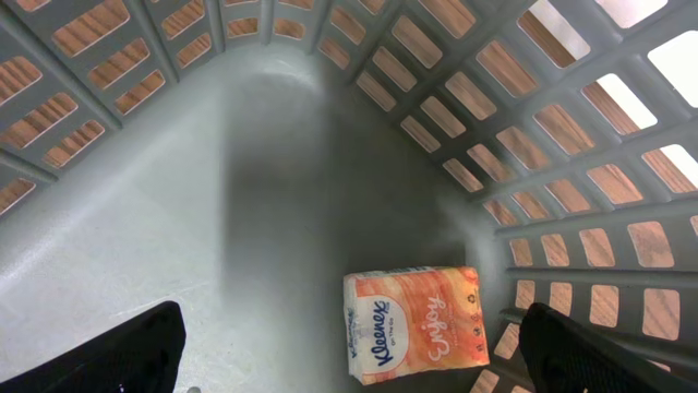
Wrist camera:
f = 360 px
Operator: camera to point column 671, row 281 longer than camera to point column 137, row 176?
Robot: No.
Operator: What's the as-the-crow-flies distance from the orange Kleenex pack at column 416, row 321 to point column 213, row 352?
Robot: Estimated: 0.103 m.
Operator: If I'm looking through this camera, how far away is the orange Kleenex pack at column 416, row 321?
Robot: Roughly 0.180 m.
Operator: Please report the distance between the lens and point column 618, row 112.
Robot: 0.128 m or so.
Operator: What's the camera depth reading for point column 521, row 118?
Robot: Point column 521, row 118 sits about 0.156 m away.
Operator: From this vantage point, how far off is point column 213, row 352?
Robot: Looks like 0.177 m.
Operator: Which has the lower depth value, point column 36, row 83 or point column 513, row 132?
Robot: The nearer one is point column 36, row 83.
